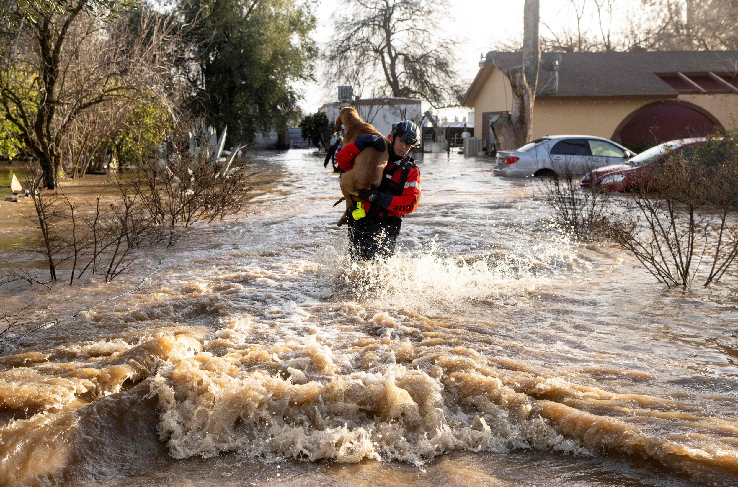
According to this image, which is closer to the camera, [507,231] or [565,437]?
[565,437]

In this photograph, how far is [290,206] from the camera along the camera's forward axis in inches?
487

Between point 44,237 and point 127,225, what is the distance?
3.01 feet

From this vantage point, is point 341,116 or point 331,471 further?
point 341,116

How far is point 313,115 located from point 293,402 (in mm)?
36593

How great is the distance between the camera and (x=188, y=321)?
4.94 m

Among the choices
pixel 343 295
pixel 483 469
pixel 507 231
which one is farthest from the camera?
pixel 507 231

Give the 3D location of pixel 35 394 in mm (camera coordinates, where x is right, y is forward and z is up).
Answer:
(-1852, 3357, -838)

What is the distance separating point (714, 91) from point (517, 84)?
32.1ft

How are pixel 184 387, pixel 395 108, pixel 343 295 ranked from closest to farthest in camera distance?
pixel 184 387 → pixel 343 295 → pixel 395 108

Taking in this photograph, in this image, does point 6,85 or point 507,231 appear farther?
point 6,85

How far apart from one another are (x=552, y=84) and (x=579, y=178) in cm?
923

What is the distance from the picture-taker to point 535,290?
5.94m

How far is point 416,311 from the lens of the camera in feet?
17.2

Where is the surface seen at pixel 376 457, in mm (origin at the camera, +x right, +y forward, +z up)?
(39, 3029, -1075)

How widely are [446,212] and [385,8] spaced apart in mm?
31863

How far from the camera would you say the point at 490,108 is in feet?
101

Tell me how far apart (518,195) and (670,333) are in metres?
9.56

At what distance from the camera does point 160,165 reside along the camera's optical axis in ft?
34.4

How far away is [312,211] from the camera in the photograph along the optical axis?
11539 mm

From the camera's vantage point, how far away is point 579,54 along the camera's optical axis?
28.2 m

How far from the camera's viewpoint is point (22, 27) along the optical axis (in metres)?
9.13

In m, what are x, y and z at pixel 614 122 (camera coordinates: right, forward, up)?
(10.05, 24.78, 4.95)
